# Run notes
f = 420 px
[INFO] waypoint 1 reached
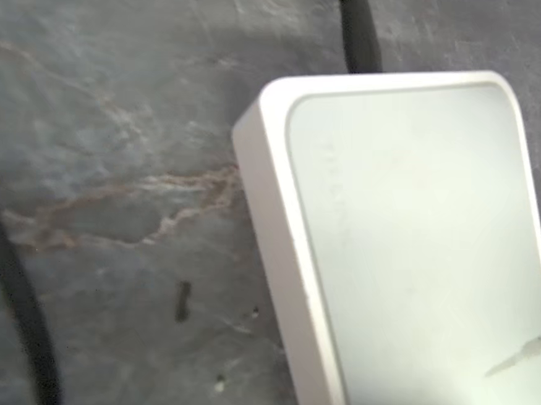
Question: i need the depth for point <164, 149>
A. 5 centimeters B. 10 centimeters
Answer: B. 10 centimeters

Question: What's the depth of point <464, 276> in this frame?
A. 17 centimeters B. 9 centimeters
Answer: B. 9 centimeters

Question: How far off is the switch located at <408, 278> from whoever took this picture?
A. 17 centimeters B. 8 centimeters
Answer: B. 8 centimeters

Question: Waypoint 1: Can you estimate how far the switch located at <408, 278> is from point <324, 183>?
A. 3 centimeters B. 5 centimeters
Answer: A. 3 centimeters

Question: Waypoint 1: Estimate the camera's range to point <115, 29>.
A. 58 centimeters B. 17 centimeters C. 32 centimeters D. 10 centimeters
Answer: D. 10 centimeters

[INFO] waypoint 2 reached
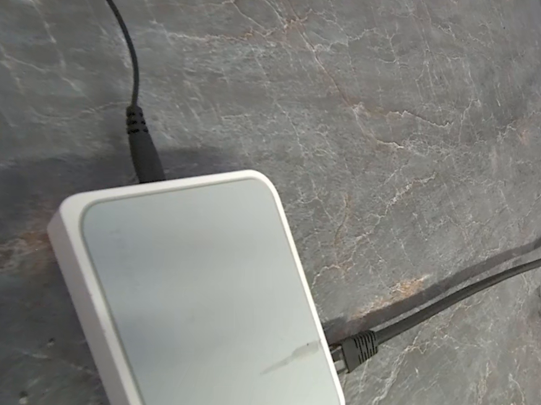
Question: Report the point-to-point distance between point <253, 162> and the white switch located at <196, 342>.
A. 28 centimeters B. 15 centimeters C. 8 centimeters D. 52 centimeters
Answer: C. 8 centimeters

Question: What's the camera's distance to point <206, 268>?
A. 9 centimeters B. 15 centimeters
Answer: B. 15 centimeters

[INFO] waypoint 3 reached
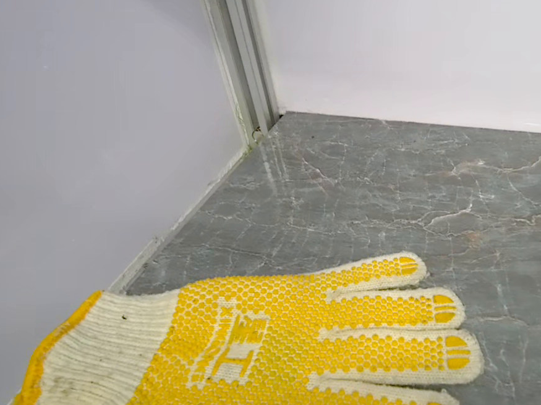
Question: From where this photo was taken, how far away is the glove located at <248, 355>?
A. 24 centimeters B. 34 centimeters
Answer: A. 24 centimeters

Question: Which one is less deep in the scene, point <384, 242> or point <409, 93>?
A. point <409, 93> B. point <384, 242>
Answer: B. point <384, 242>

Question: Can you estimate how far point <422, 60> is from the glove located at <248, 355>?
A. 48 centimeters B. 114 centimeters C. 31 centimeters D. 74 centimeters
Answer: C. 31 centimeters

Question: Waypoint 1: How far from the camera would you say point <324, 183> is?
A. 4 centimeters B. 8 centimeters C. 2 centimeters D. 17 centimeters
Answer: B. 8 centimeters

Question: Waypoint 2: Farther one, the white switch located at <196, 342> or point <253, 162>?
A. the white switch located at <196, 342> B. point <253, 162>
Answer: B. point <253, 162>

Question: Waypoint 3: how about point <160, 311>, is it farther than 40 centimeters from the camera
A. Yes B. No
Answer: B. No

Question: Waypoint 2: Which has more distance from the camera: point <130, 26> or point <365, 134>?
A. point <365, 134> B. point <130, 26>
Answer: A. point <365, 134>

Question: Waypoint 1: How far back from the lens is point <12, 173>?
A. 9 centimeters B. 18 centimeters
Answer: A. 9 centimeters

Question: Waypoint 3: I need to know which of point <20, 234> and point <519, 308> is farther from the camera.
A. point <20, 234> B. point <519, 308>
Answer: A. point <20, 234>

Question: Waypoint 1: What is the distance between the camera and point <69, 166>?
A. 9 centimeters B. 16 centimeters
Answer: A. 9 centimeters

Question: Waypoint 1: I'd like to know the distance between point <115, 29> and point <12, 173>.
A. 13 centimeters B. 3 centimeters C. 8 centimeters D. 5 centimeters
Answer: B. 3 centimeters

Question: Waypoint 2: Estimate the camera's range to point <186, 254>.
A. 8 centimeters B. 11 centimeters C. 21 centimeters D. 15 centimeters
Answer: D. 15 centimeters

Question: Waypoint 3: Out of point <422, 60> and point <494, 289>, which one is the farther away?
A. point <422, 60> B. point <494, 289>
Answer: A. point <422, 60>

